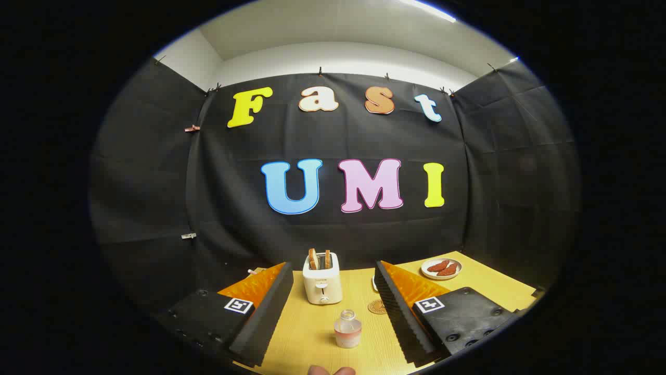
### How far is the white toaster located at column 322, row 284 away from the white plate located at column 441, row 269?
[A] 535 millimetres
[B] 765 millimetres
A

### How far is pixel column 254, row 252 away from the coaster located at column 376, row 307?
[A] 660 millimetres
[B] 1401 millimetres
A

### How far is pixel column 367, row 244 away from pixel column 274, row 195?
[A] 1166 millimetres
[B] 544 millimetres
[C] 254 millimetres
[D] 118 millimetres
B

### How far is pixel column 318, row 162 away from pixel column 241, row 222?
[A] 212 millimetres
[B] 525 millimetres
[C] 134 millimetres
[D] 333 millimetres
B

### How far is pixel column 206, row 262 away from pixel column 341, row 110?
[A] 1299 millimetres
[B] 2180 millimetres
A

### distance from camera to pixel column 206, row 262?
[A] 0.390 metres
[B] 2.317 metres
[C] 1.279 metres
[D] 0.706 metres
D

